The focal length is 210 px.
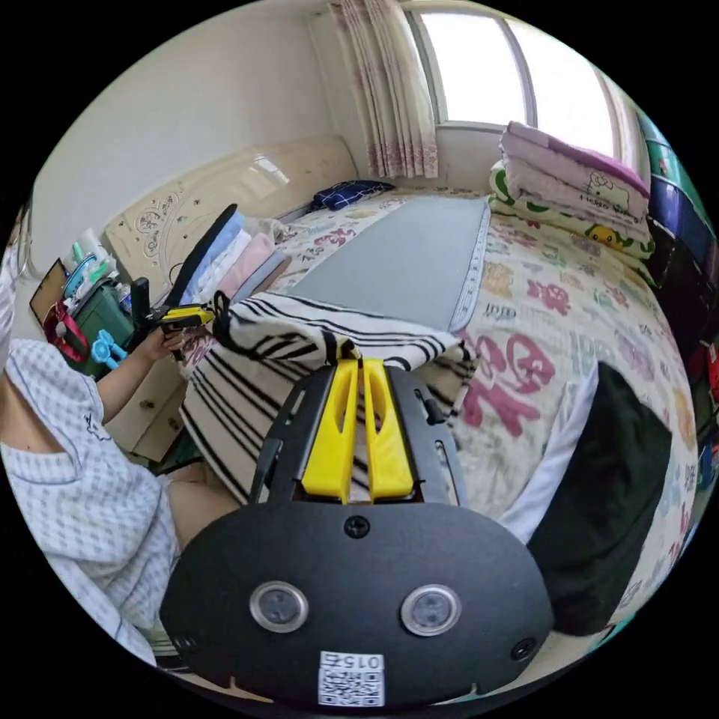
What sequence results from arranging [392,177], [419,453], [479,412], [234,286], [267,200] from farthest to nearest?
1. [392,177]
2. [267,200]
3. [234,286]
4. [479,412]
5. [419,453]

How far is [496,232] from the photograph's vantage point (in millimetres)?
672

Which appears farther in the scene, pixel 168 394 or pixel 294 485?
pixel 168 394

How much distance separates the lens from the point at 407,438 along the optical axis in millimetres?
73

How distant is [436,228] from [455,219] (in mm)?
171

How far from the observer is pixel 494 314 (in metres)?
0.418

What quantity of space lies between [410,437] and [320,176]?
214.2 cm

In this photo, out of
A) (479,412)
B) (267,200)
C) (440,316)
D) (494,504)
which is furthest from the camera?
(267,200)

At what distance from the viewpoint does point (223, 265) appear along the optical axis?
22.08 inches

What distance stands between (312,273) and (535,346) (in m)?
0.665

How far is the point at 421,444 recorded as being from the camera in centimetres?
7.0

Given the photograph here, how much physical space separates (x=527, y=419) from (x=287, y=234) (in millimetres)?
1326

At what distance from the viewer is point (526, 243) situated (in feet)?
1.961

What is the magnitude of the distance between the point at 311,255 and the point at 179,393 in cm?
88.6

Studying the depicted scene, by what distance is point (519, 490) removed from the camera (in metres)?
0.215

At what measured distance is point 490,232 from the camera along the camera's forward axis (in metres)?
0.677

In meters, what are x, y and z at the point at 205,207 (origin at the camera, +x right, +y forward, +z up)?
(-0.938, 0.891, 0.986)

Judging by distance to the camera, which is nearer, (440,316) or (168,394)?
(440,316)

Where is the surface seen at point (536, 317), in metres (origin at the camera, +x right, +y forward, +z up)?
(0.428, 0.384, 0.112)

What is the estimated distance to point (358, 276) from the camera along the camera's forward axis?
0.585m

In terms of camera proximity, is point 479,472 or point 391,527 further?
point 479,472

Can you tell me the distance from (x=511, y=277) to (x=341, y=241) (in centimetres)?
68.1

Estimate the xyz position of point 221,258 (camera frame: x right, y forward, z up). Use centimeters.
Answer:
(-43.4, 54.9, 34.5)
